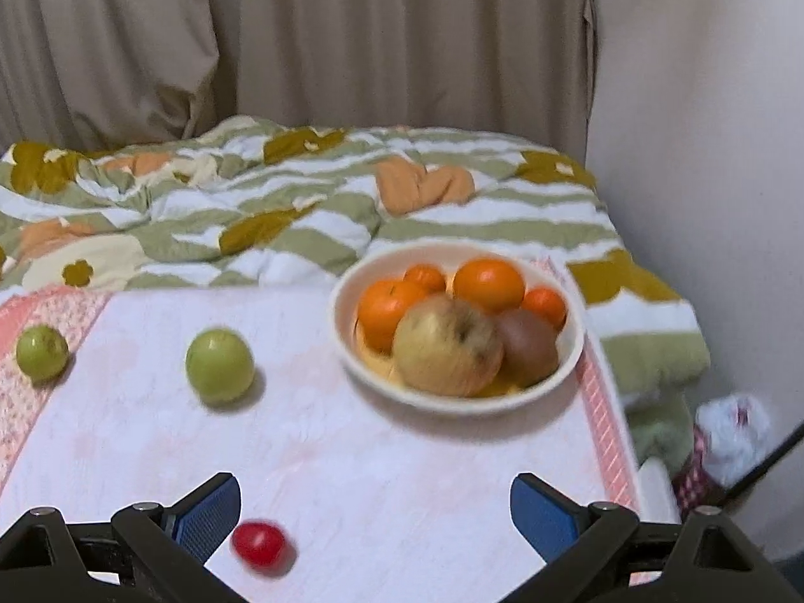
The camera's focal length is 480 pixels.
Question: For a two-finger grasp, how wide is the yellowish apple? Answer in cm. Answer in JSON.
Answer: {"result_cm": 7.2}

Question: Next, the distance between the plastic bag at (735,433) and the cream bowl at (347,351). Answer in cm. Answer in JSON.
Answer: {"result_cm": 66.1}

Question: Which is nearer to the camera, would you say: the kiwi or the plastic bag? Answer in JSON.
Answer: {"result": "kiwi"}

